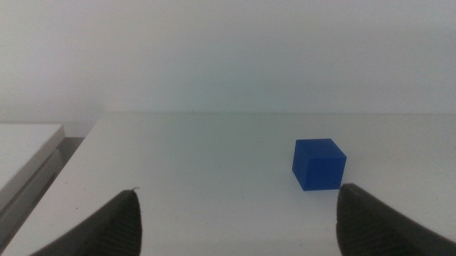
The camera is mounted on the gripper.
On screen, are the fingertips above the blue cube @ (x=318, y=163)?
no
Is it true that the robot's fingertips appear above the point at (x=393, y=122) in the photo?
no
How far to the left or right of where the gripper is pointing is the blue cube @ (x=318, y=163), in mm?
right 113 mm
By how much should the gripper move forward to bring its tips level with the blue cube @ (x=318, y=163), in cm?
26.8 cm
